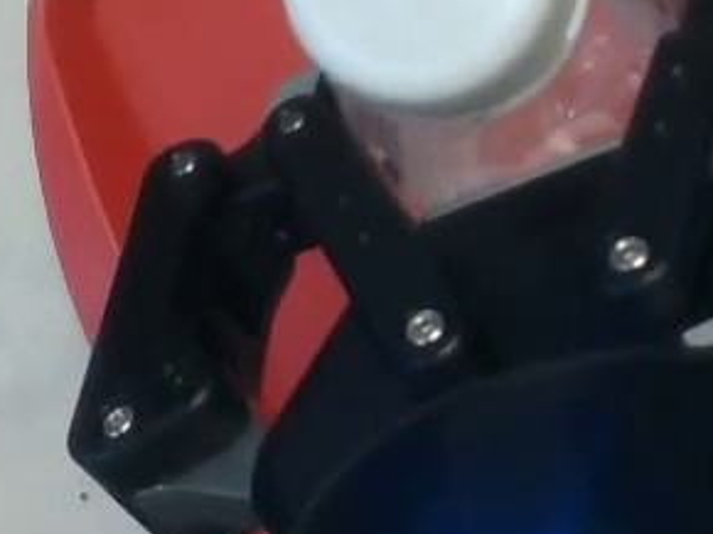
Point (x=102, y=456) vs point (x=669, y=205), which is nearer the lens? point (x=669, y=205)
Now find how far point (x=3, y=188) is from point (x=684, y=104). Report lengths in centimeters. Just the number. 38.6
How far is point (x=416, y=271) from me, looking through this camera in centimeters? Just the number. 15.4
